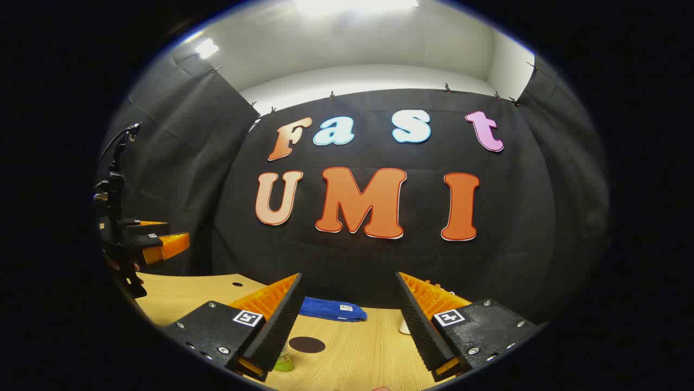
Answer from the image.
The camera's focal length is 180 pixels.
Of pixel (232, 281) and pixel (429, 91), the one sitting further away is pixel (429, 91).
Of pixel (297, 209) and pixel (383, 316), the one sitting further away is pixel (297, 209).
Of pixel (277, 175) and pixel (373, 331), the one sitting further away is pixel (277, 175).
